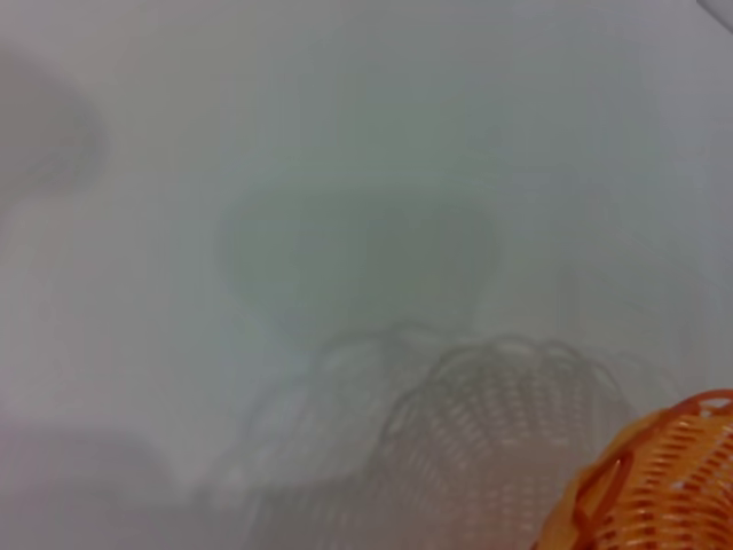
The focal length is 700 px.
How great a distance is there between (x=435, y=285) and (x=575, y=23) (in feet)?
0.665

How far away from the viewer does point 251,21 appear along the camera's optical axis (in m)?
0.243

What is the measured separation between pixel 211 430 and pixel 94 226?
0.067 m

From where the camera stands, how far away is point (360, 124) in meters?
0.273

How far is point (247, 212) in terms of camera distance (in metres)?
0.226

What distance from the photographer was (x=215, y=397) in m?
0.207

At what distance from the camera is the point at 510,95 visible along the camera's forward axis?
0.344 metres

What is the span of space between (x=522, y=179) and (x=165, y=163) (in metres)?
0.187

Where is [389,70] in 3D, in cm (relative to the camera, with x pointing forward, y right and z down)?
(28.8, 1.3, -8.5)

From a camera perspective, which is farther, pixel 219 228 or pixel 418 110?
pixel 418 110

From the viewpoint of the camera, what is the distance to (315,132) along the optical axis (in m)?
0.253

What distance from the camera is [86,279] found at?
0.633 ft

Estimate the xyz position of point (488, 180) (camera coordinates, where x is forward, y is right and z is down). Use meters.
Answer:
(0.321, 0.060, -0.045)

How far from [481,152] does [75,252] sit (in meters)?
0.193

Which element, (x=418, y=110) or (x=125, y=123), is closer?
(x=125, y=123)

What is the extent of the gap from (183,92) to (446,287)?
12.9cm

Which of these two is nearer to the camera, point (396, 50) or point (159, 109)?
point (159, 109)

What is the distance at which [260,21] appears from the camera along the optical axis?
0.245 meters

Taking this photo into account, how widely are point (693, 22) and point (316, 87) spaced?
1.136 feet

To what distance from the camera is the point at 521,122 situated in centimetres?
34.6

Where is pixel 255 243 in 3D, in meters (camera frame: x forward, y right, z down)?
(0.226, -0.033, -0.011)
